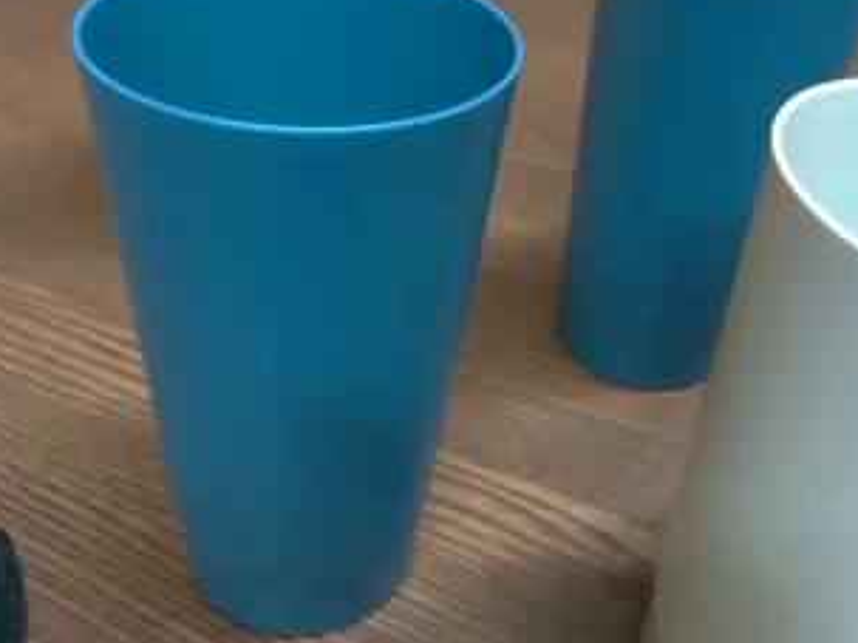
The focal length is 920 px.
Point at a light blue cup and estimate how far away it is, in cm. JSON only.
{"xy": [301, 75], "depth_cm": 23.6}
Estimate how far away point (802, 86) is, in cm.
27.6
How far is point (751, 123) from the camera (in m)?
0.281
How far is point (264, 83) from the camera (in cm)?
23.5
